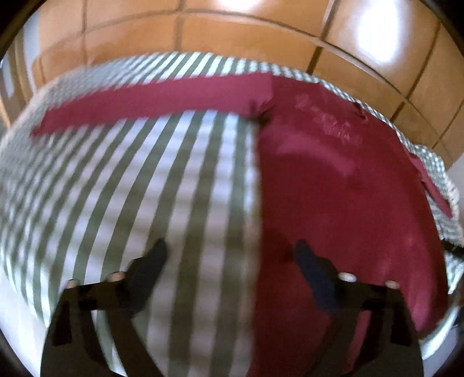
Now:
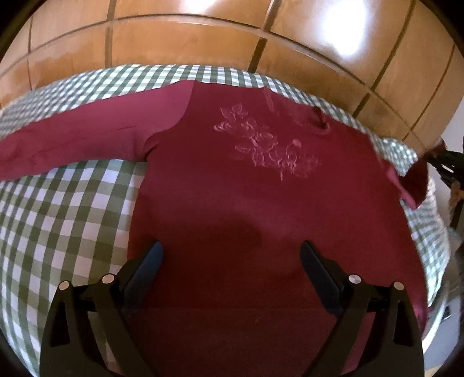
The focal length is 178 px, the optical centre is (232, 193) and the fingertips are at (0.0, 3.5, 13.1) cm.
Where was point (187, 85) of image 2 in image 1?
[266, 76]
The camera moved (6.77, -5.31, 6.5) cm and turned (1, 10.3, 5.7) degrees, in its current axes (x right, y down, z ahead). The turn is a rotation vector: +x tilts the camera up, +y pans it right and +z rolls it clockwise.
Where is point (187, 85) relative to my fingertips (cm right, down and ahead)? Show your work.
In image 1: (266, 76)
Lens distortion: too large to triangulate
Estimated depth ≈ 23.9 cm
Right of the camera ≈ -7.2 cm
Down from the camera ≈ -17.1 cm
From the fingertips = (right, down, depth) - fingertips = (-7.2, -17.1, 23.9) - (0.0, 3.5, 13.1) = (-7.2, -20.6, 10.8) cm
Would the fingertips close on that exact spot? no
